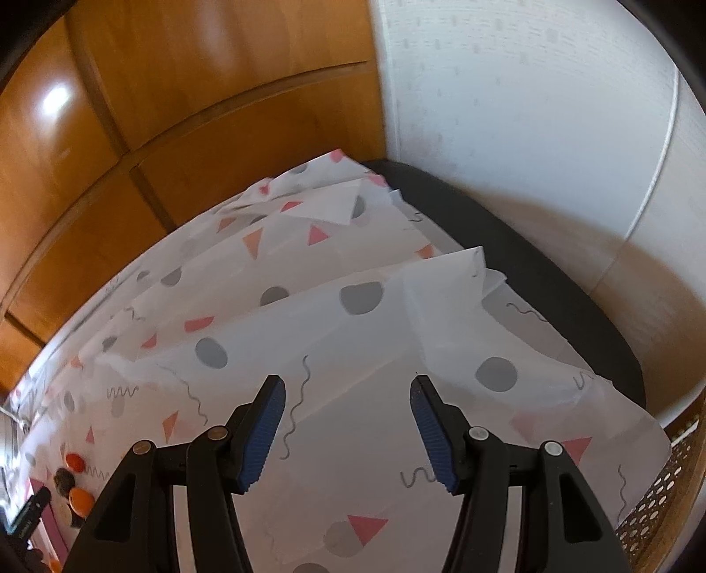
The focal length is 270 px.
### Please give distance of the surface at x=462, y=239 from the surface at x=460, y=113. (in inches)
7.1

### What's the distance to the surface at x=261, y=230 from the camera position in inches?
11.2

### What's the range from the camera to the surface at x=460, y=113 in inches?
10.5

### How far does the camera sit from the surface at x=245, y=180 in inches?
13.8

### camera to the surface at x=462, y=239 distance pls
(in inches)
11.0

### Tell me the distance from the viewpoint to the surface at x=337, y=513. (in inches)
6.0

